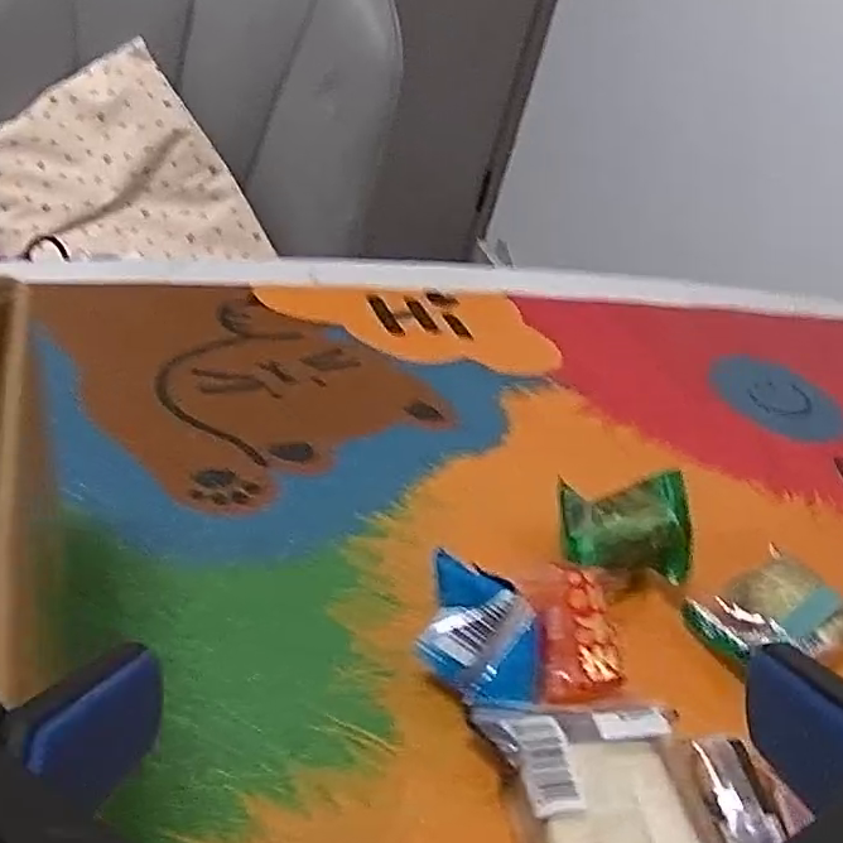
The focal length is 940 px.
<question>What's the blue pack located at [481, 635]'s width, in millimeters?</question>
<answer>The blue pack located at [481, 635]: about 38 millimeters.</answer>
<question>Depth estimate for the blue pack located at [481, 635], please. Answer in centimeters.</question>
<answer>The depth is 29.6 centimeters.</answer>
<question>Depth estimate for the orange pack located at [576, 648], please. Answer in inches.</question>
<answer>Estimated at 12.2 inches.</answer>
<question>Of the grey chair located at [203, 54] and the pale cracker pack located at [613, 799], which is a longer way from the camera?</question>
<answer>I think the grey chair.</answer>
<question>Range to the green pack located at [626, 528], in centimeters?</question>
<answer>Estimated at 35.7 centimeters.</answer>
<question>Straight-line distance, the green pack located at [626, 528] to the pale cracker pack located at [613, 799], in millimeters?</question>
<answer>It comes to 126 millimeters.</answer>
